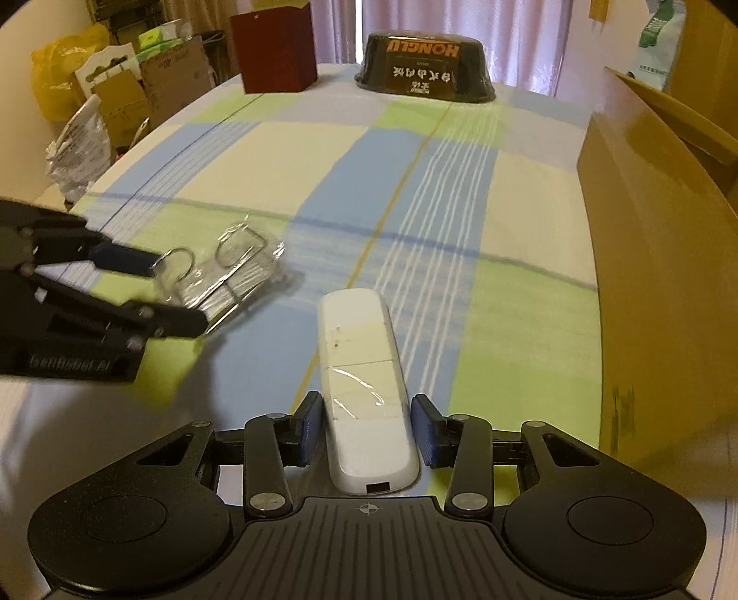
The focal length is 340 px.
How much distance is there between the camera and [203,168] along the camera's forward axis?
317 millimetres

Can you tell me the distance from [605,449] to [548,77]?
1403 mm

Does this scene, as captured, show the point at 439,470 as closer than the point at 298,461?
No

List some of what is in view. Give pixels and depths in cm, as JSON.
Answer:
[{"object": "white remote", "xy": [364, 383], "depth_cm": 14.4}, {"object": "cardboard box", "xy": [654, 276], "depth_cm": 12.9}]

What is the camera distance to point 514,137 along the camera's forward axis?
1.102 ft

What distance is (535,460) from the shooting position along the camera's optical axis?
0.067 metres

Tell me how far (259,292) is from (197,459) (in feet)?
0.525

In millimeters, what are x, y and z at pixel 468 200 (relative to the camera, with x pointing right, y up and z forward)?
(83, 98, 264)

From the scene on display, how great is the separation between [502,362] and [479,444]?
0.112m

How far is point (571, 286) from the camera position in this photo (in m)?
0.212

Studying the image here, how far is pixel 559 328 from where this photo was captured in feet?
0.632

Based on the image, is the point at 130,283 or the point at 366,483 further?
the point at 130,283

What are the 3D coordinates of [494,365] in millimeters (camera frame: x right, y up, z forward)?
(70, -25, 181)

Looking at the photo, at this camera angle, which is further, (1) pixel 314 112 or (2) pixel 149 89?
(2) pixel 149 89

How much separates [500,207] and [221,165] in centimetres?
27.7

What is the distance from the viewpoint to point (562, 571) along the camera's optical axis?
0.117ft

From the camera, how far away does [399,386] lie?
14.4cm

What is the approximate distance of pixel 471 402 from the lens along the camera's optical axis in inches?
6.64
